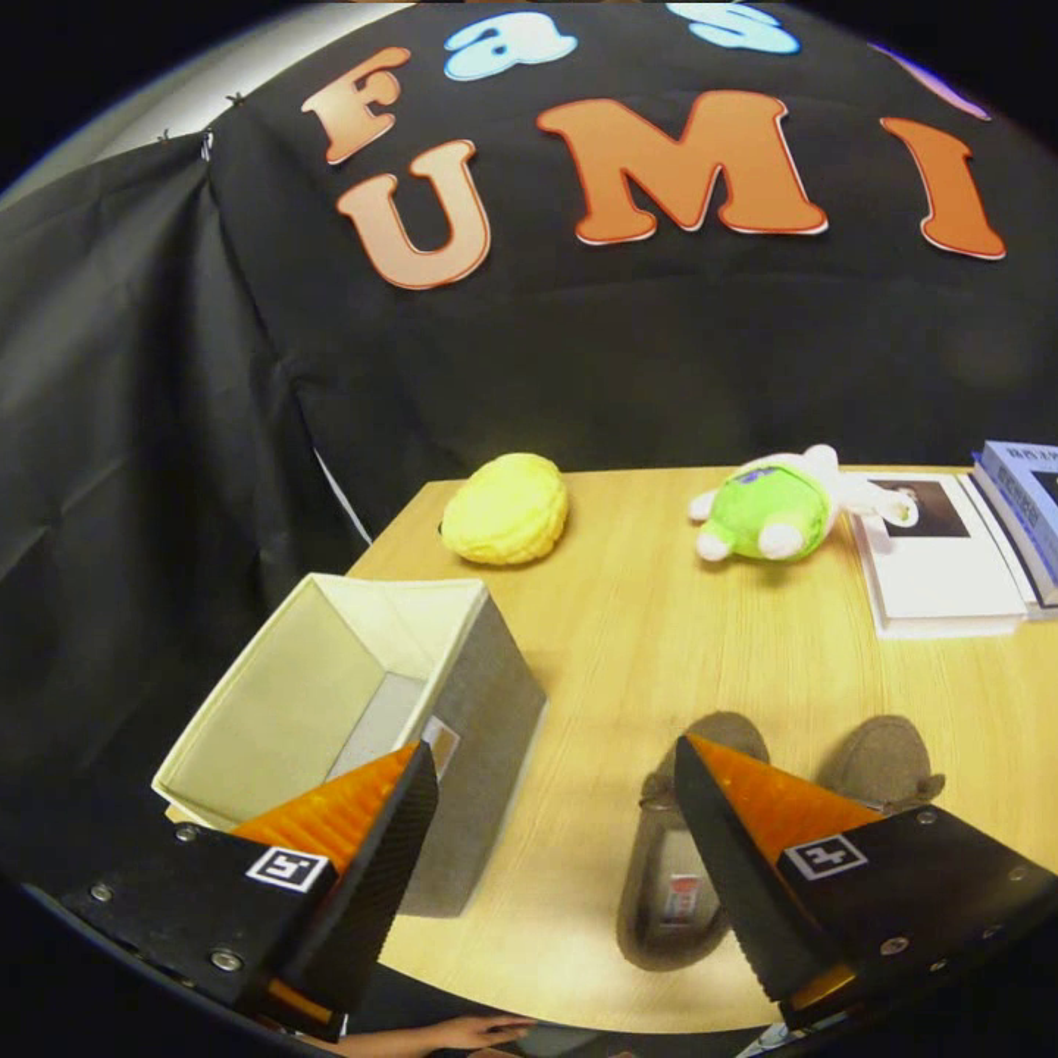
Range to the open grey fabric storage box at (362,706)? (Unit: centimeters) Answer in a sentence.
Along the camera's viewing axis, the open grey fabric storage box at (362,706) is 45.1 centimeters out.

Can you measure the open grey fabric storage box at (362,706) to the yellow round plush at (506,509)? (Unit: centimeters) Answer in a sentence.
The real-world distance between the open grey fabric storage box at (362,706) and the yellow round plush at (506,509) is approximately 29.7 centimeters.

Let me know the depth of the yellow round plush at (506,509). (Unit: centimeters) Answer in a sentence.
From where the picture was taken, the yellow round plush at (506,509) is about 54.9 centimeters away.

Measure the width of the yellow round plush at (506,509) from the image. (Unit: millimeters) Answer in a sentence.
Edge to edge, the yellow round plush at (506,509) spans 151 millimeters.

